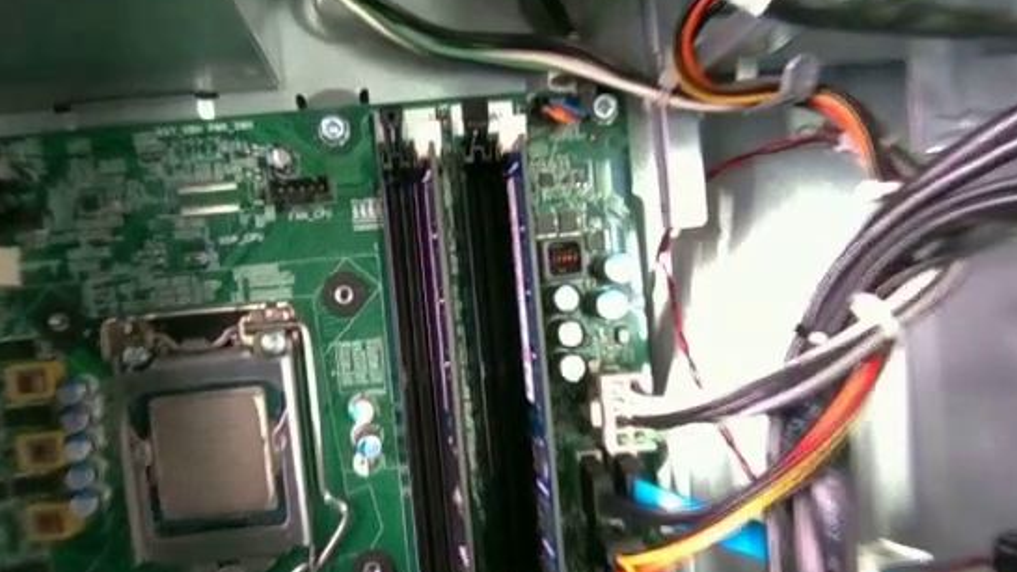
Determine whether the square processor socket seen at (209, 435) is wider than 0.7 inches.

Yes

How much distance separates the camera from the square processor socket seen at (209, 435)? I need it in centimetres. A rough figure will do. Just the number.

19

